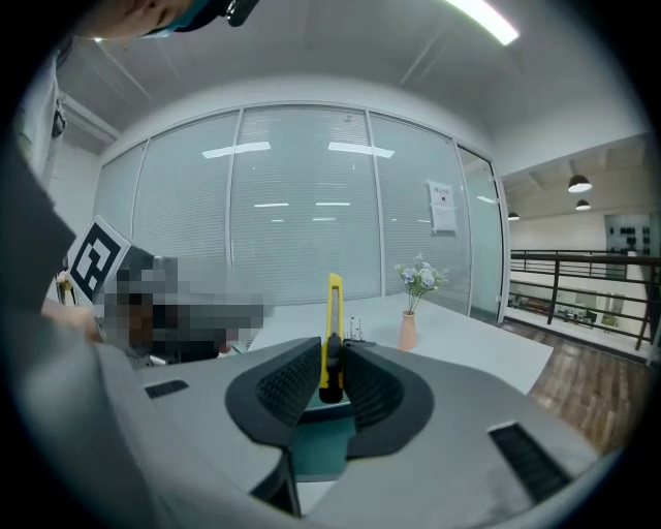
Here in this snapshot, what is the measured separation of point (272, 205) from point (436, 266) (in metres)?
1.503

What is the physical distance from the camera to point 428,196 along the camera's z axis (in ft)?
4.107

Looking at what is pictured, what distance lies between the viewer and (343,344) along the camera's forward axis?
0.107 m

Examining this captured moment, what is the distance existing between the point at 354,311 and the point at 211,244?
112.6cm

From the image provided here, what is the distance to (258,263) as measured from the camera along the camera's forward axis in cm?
105.2

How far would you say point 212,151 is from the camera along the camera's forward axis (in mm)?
952

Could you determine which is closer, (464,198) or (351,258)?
(351,258)

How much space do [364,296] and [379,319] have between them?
408mm

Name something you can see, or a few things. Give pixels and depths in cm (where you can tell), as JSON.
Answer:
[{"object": "box", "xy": [321, 439]}, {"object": "knife", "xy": [333, 310], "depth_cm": 13.0}]

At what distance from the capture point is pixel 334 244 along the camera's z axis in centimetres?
112.4

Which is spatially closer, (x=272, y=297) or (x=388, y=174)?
(x=272, y=297)

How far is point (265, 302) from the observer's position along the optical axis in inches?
41.88

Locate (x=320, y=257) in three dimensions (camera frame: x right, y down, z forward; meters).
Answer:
(-0.067, -0.025, 1.113)

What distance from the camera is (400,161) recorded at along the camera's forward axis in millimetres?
1196

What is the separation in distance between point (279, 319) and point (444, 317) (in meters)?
0.889

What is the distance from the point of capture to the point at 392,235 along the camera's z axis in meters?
1.201

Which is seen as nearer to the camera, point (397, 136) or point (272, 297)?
point (272, 297)

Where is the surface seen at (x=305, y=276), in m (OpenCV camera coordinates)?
(-0.178, 0.108, 1.100)
